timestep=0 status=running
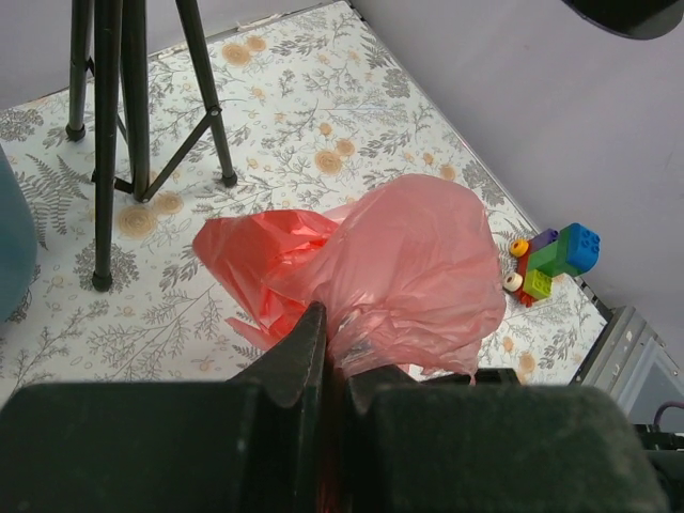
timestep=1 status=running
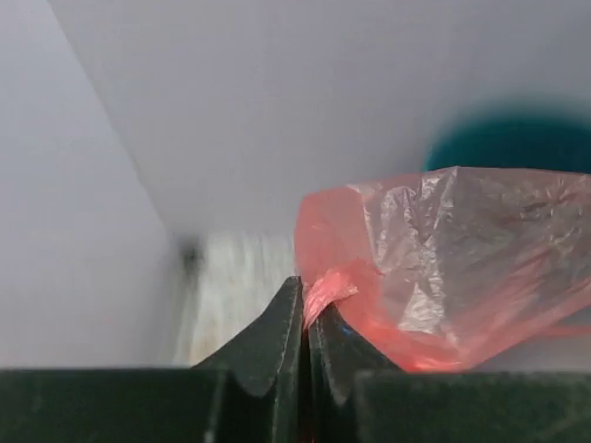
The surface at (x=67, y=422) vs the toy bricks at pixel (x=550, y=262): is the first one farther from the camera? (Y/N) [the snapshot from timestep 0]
N.
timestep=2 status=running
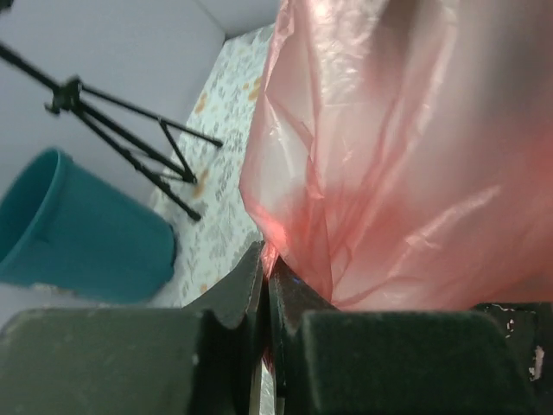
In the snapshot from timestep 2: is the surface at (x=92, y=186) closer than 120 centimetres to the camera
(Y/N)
Y.
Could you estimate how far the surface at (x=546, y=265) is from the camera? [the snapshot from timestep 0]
The range from the camera to the surface at (x=546, y=265) is 58.7 centimetres.
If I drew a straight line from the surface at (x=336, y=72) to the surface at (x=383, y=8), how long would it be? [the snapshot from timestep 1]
As the crow flies, the surface at (x=336, y=72) to the surface at (x=383, y=8) is 8.3 centimetres.
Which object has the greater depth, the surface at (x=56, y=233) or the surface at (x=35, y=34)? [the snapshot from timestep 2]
Of the two, the surface at (x=56, y=233) and the surface at (x=35, y=34), the farther is the surface at (x=35, y=34).
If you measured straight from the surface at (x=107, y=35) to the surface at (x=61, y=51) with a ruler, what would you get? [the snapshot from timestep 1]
distance from the surface at (x=107, y=35) to the surface at (x=61, y=51) is roughly 4.9 centimetres
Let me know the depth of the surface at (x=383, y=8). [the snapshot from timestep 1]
The surface at (x=383, y=8) appears at a camera distance of 45.1 centimetres.
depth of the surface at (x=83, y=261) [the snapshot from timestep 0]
The distance between the lens and the surface at (x=83, y=261) is 42.9 centimetres.
